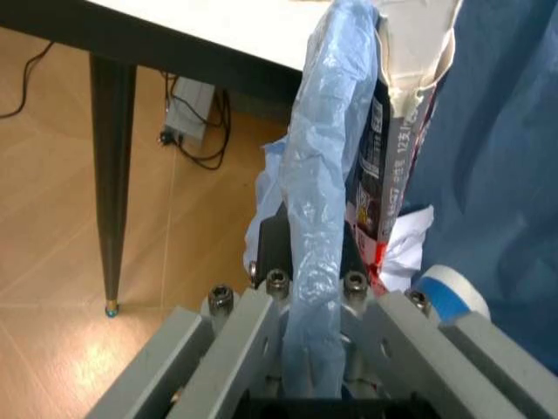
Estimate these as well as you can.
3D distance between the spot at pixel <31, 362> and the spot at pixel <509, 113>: 953 mm
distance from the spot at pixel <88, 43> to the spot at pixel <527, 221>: 327 mm
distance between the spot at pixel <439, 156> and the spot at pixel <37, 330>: 913 mm
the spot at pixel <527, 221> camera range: 192 mm
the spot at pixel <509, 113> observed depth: 177 mm
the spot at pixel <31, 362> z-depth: 681 mm
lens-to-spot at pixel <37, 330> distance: 704 mm
